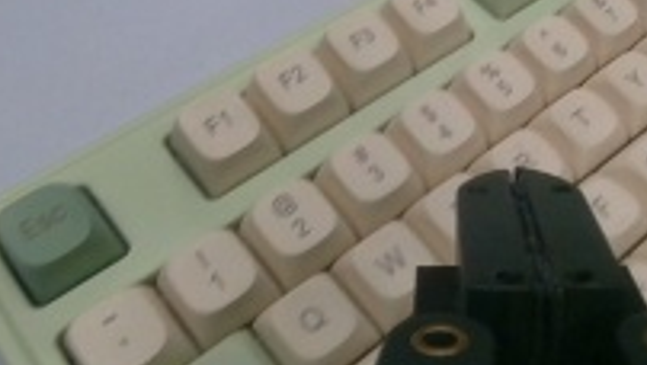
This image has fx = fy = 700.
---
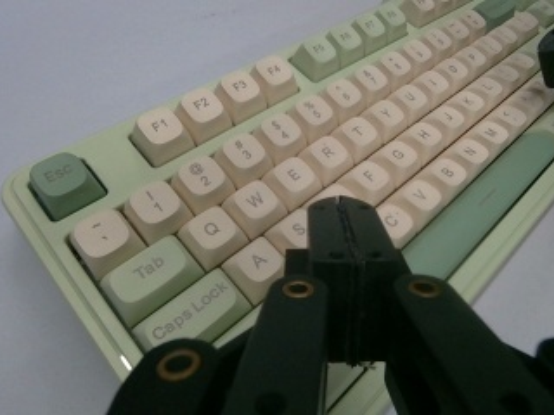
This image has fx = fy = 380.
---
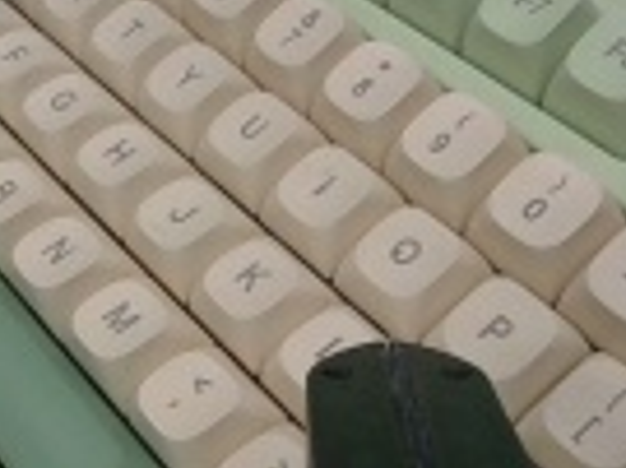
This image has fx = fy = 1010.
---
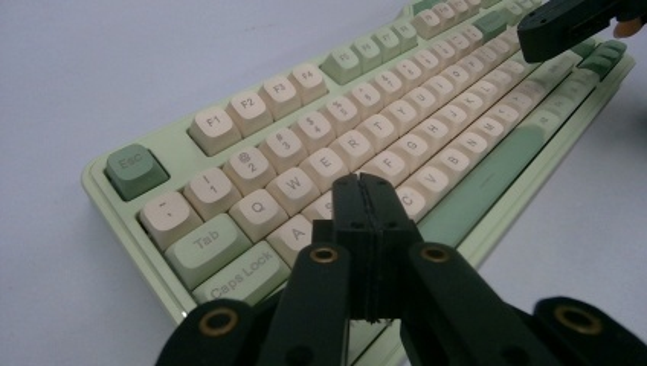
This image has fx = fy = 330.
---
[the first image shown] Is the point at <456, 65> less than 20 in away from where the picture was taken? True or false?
true
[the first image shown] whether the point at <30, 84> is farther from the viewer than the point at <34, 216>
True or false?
true
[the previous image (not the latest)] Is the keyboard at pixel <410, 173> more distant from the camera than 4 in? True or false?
true
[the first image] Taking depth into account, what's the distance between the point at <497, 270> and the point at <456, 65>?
Around 4.0 in.
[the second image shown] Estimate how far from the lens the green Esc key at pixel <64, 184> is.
5.0 in from the camera.
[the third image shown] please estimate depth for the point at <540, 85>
Looks like 6.6 in.
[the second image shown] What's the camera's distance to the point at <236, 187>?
Approximately 5.7 in.
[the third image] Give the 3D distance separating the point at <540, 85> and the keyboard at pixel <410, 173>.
Around 1.1 in.
